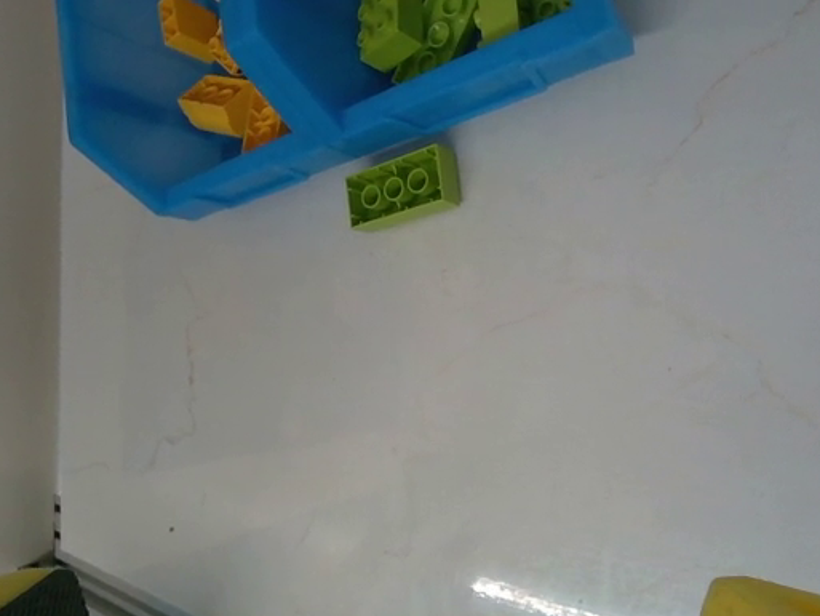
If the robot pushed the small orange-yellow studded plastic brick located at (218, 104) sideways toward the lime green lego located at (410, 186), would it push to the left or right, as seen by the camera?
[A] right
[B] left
A
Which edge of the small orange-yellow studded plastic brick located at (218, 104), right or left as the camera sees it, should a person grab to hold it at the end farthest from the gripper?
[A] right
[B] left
B
